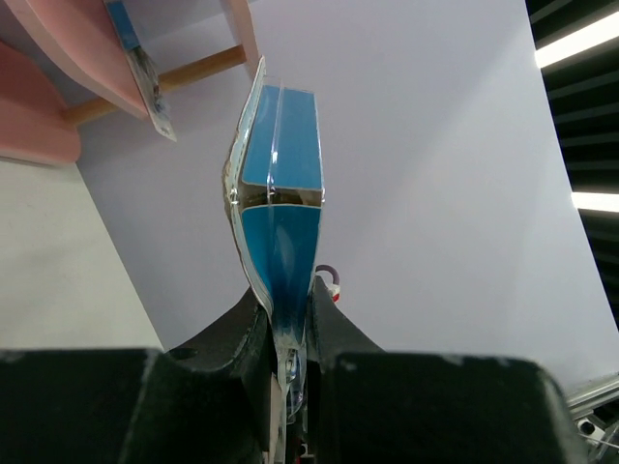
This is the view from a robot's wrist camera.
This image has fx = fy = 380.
- Which lies at the greater depth: the spot at 311,328 or the spot at 575,302?
- I'd go with the spot at 575,302.
- Does the spot at 68,119 or the spot at 216,160 sit farther from the camera?
- I'd go with the spot at 216,160.
- Camera distance of the spot at 357,212? A rough figure will do.
- Roughly 78 cm from the viewpoint.
- If I'm looking through this camera, how far away is the spot at 163,25? A rough figure will do.
- Depth: 69 cm.
